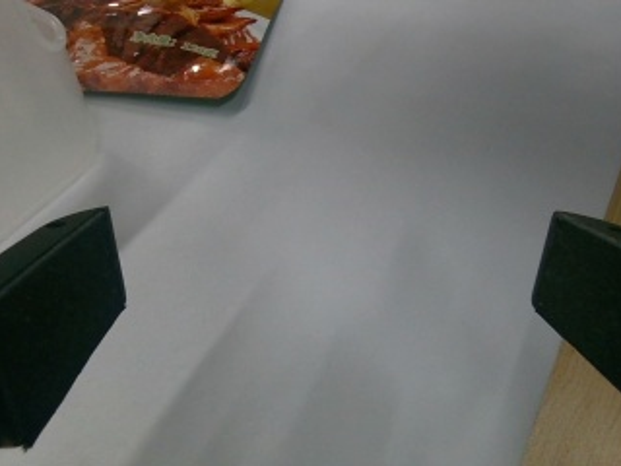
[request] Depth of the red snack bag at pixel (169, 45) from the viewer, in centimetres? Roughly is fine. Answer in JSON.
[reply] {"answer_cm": 20}
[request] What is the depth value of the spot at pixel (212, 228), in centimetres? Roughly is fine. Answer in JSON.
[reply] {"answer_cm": 16}
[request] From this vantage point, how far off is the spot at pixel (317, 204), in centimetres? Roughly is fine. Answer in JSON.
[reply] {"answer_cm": 17}
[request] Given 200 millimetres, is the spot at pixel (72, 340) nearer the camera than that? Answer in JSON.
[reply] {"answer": true}
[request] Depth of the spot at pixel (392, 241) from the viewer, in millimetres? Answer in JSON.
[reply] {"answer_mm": 158}
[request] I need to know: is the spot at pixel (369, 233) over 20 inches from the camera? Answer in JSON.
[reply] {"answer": false}
